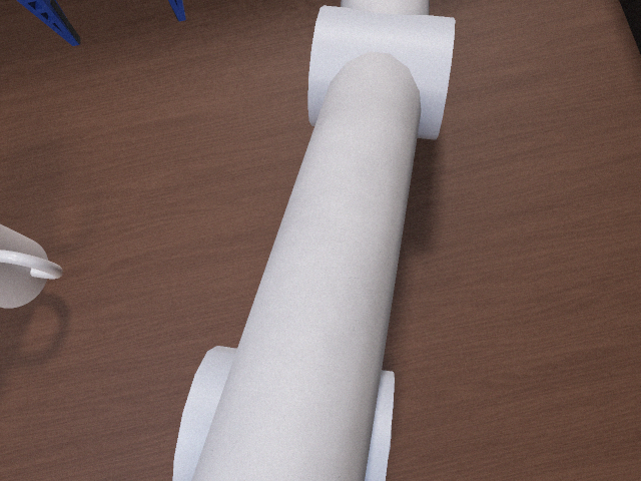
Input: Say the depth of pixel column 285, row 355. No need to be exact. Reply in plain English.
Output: It's about 283 mm away.
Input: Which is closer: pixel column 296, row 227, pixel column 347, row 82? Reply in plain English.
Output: Should be pixel column 296, row 227.
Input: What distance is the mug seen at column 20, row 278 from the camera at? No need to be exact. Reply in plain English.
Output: Somewhere near 537 mm.
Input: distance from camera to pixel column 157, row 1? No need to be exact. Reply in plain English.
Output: Around 647 mm.
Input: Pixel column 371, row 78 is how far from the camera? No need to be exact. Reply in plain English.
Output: Looks like 445 mm.
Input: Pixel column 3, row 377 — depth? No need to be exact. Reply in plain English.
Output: It's 558 mm away.
